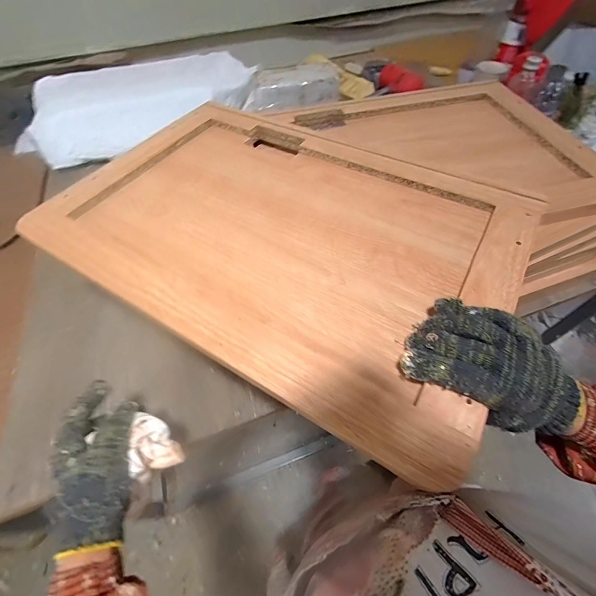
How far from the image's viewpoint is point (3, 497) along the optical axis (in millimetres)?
400

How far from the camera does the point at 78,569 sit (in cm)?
24.9

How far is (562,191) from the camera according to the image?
440mm

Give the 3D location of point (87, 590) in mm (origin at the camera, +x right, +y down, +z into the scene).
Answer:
(-165, 230, 243)

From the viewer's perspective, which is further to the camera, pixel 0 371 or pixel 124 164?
pixel 0 371

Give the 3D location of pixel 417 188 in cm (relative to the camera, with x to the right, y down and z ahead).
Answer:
(16.4, -15.0, 41.1)

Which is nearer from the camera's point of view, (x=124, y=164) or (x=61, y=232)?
(x=61, y=232)

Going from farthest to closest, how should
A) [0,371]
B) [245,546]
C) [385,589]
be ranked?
[245,546] → [0,371] → [385,589]

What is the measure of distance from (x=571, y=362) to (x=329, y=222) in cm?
150.2

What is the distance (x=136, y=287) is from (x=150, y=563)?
1.148 meters

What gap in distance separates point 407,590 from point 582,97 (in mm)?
1023

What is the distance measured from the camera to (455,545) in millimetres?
204

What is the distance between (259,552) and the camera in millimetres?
1019

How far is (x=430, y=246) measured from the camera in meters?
0.358

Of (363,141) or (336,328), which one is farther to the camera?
(363,141)

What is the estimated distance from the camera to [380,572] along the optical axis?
0.214m

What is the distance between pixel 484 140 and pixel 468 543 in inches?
22.82

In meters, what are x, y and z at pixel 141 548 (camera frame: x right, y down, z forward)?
(-0.522, 0.834, 1.024)

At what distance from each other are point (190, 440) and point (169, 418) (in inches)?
1.97

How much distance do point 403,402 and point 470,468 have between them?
1143mm

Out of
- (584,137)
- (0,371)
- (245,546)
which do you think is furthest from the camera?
(245,546)

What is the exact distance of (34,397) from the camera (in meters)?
0.458

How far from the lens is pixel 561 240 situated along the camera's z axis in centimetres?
41.9
